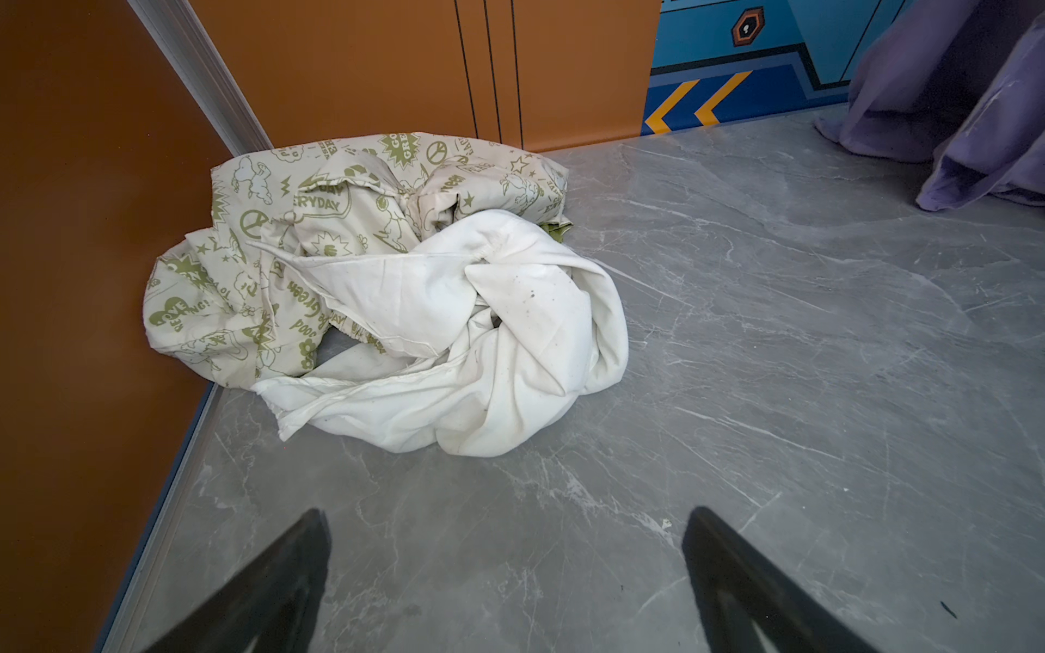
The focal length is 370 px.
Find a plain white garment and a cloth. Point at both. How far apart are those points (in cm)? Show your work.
Plain white garment: pixel (469, 384), depth ≈ 26.7 cm
Cloth: pixel (350, 196), depth ≈ 30.7 cm
Offset in the image plane ≈ 17.6 cm
Depth offset = 30.7 - 26.7 = 4.0 cm
Straight-line distance = sqrt(offset in the image plane^2 + depth offset^2) = sqrt(17.6^2 + 4.0^2) = 18.0 cm
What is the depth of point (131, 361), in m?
0.351
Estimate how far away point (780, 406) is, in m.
0.313
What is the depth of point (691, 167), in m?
0.526
